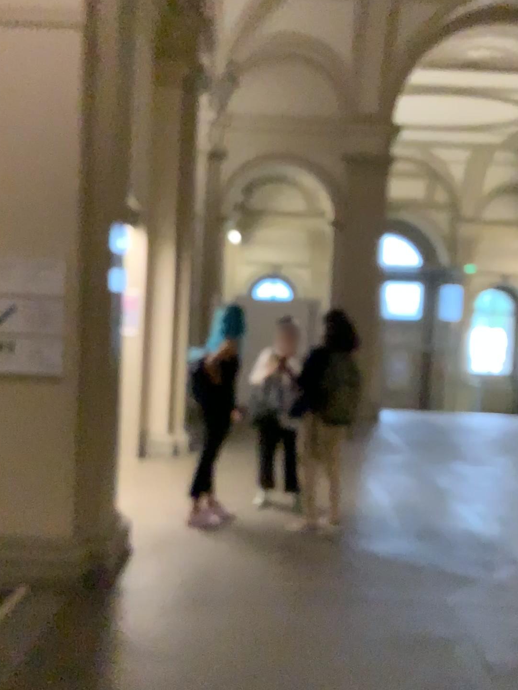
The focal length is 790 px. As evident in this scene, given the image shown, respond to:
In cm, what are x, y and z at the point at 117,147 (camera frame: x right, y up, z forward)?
(-84, 118, 472)

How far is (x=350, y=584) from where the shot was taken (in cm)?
454

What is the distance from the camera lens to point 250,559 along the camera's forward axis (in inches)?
194

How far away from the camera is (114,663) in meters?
3.41

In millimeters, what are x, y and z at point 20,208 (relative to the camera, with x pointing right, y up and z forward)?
(-1314, 754, 4370)

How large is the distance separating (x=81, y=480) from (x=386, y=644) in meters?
1.97

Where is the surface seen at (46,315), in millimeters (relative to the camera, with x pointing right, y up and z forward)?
(-1180, 161, 4373)

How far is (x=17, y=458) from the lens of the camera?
4.43 meters

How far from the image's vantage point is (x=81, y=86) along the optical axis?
4405 mm

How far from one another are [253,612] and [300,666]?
0.64m

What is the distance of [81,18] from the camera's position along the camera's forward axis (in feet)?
14.4

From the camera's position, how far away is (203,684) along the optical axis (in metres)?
3.25

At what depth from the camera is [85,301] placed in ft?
14.7

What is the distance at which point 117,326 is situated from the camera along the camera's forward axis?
4757 millimetres
